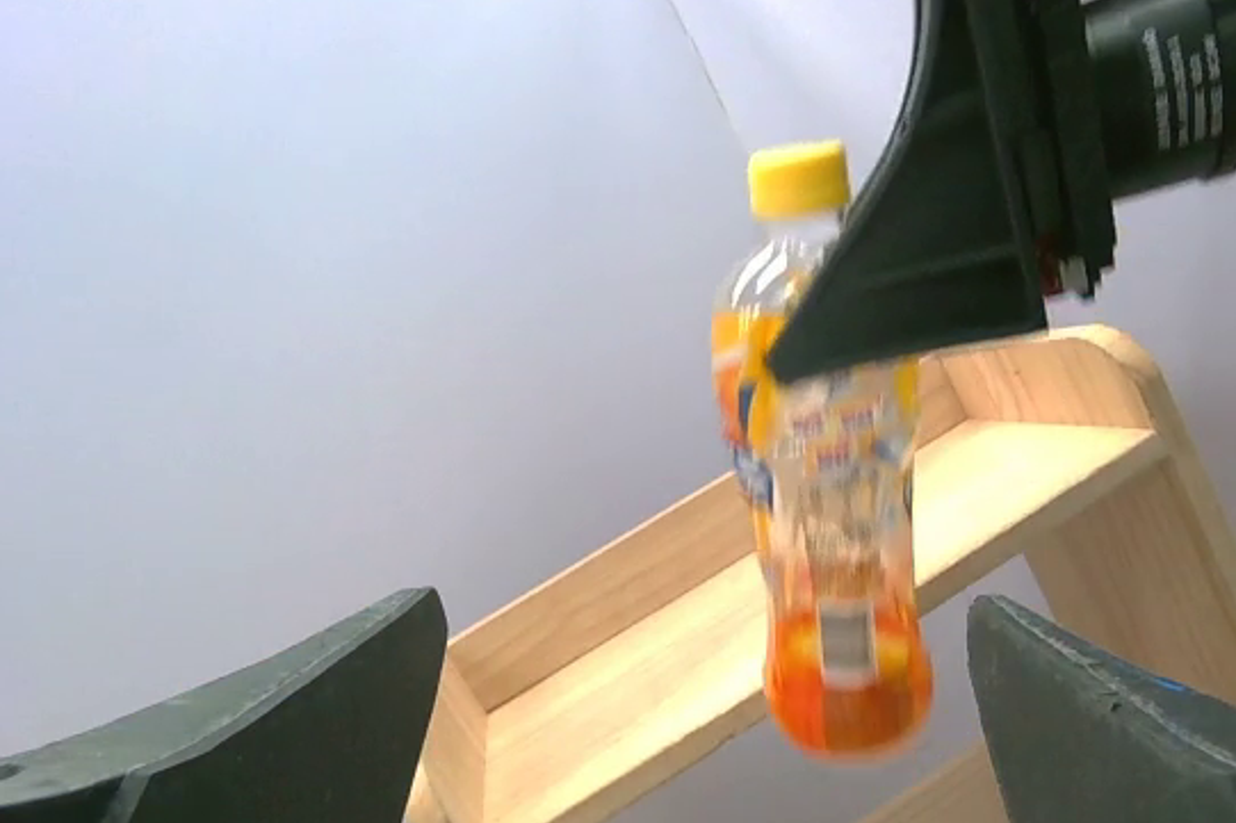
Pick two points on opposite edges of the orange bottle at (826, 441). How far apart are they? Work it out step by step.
Actual span: about 21.6 cm
Opposite edges: (777, 149), (878, 751)
Span in pixels = sqrt((878 - 777)^2 + (751 - 149)^2) = 610 px
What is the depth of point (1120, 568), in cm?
52.7
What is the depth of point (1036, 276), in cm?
23.6
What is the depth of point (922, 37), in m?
0.221
